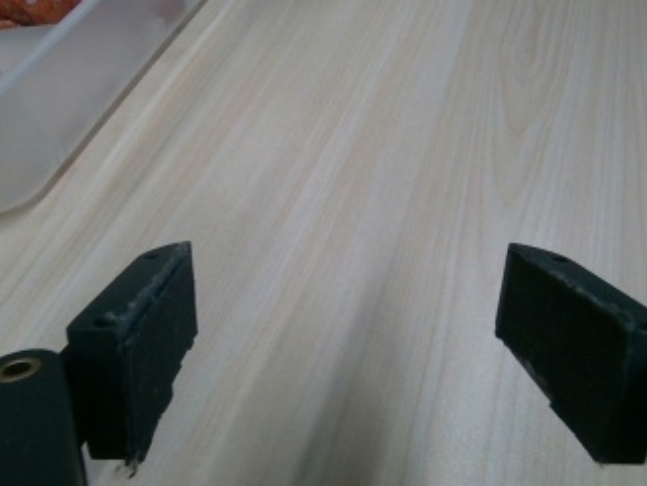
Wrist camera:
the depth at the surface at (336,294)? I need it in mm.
I'd say 154 millimeters.
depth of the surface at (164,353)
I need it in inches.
It's roughly 3.0 inches from the lens.
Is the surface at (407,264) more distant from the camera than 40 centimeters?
no
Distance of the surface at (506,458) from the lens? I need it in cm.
The camera is 13.3 centimeters from the surface at (506,458).
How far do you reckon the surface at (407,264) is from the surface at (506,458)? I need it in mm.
Around 69 millimeters.
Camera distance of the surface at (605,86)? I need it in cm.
Around 23.0 centimeters.
